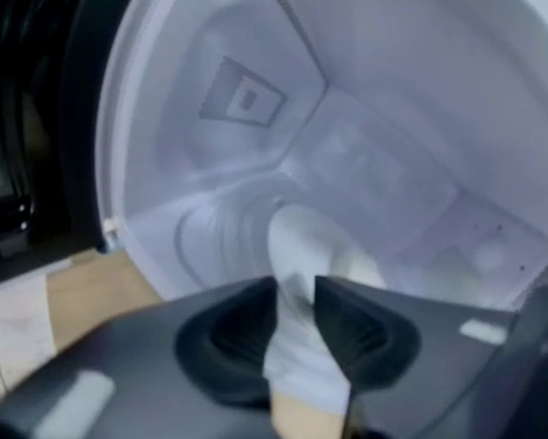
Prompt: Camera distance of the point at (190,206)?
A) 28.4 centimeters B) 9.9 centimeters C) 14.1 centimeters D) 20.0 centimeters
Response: C

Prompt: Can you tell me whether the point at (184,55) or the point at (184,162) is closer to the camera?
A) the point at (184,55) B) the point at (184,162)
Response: A

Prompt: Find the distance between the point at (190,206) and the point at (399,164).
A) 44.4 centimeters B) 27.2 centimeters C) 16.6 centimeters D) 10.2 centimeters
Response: B

